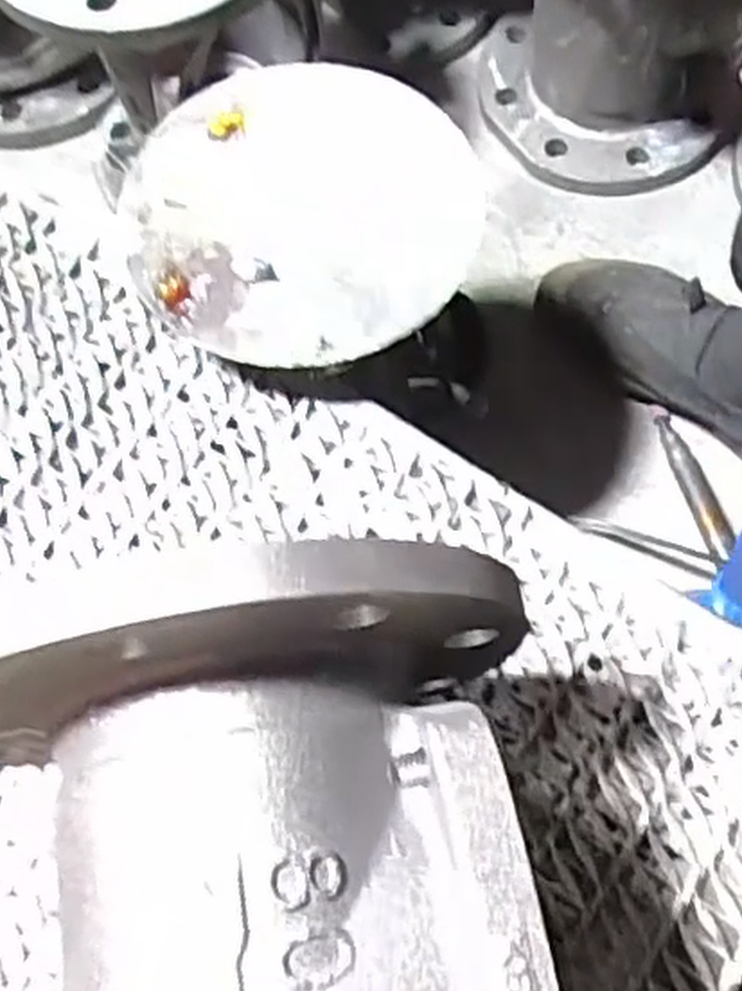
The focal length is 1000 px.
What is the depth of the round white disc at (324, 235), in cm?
49.1
